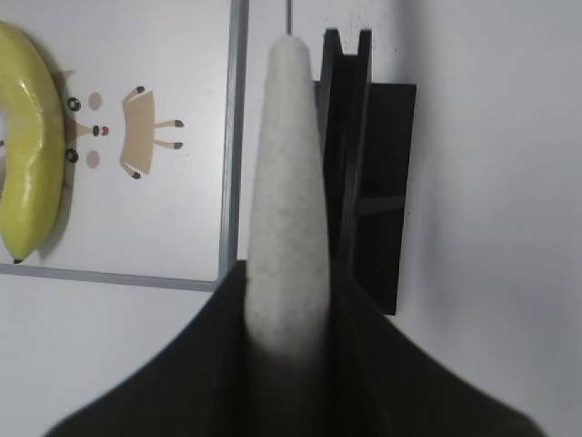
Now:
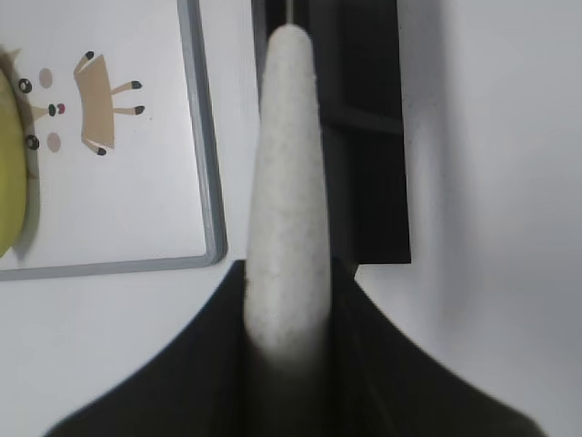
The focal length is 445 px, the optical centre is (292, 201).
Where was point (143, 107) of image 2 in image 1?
[182, 144]
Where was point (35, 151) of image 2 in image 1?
[73, 164]
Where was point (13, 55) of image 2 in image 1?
[67, 74]
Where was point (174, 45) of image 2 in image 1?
[218, 97]
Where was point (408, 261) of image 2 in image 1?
[393, 313]
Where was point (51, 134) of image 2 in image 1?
[91, 151]
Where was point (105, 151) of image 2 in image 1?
[139, 176]
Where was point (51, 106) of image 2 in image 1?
[96, 126]
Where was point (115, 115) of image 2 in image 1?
[155, 146]
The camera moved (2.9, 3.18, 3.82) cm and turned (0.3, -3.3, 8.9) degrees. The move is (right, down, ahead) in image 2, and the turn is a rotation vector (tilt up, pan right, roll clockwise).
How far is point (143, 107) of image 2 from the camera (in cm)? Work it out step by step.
Same point in image 1: (182, 144)
Lens distortion: small
Corrected for the turn = (182, 144) rotated by (-0.3, 3.3, -8.9) degrees = (202, 163)
Disparity in x = 202 - 143 = 59 px
Pixels from centre = 202 - 292 = -90 px
Depth = (focal length * move right - pixels from centre * move ahead) / disparity = (445 * 2.9 - (-90) * 3.82) / 59 = (1290.5 - (-343.8)) / 59 = 1634.3 / 59 = 27.7 cm
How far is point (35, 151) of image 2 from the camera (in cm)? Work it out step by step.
Same point in image 1: (73, 164)
Lens distortion: small
Corrected for the turn = (73, 164) rotated by (-0.3, 3.3, -8.9) degrees = (101, 199)
Disparity in x = 101 - 35 = 66 px
Pixels from centre = 101 - 292 = -191 px
Depth = (focal length * move right - pixels from centre * move ahead) / disparity = (445 * 2.9 - (-191) * 3.82) / 66 = (1290.5 - (-729.62)) / 66 = 2020.12 / 66 = 30.6 cm
